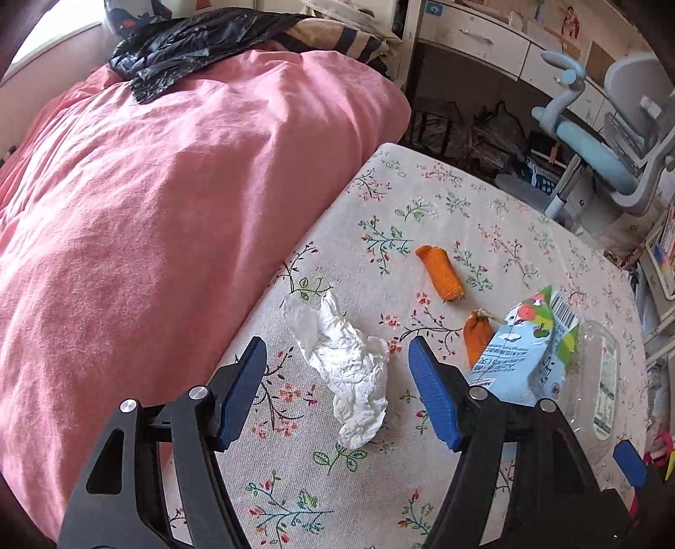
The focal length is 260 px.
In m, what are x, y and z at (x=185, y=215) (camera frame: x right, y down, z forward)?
(-0.097, -0.038, 0.145)

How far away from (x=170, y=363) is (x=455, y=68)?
1.632 metres

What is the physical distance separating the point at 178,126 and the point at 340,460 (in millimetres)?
300

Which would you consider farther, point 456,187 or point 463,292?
point 456,187

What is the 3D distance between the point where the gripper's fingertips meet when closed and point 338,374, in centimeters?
1.9

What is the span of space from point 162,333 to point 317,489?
0.117m

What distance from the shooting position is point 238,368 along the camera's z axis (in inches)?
3.46

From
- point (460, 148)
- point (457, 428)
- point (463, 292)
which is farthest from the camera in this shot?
point (460, 148)

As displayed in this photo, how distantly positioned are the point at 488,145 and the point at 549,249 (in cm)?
112.7

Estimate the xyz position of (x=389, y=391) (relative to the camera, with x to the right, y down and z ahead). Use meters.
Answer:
(0.031, 0.067, 0.138)

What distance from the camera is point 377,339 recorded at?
14.9 cm

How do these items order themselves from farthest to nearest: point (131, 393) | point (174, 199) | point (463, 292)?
1. point (463, 292)
2. point (174, 199)
3. point (131, 393)

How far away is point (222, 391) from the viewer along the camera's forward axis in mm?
75

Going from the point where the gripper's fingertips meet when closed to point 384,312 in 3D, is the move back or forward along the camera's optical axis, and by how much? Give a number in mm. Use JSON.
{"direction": "forward", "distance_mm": 36}

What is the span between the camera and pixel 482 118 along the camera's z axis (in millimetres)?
1038

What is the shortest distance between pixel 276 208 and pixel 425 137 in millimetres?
1194

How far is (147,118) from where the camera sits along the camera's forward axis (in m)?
0.203

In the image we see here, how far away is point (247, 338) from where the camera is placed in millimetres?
145

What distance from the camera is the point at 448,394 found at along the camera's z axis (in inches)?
2.92

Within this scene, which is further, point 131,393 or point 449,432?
point 131,393

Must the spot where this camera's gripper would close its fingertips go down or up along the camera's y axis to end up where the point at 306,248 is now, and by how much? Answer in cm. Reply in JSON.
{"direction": "up", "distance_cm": 5.4}

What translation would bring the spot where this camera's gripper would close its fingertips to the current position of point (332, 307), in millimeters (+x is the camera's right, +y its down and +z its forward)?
(-2, -15, 30)

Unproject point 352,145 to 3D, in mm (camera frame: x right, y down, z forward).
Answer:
(20, -152, 280)

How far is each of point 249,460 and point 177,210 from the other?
0.504 ft

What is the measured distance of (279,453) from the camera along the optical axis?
110 millimetres

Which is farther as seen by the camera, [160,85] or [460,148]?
[460,148]

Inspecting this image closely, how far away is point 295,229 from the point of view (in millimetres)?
193
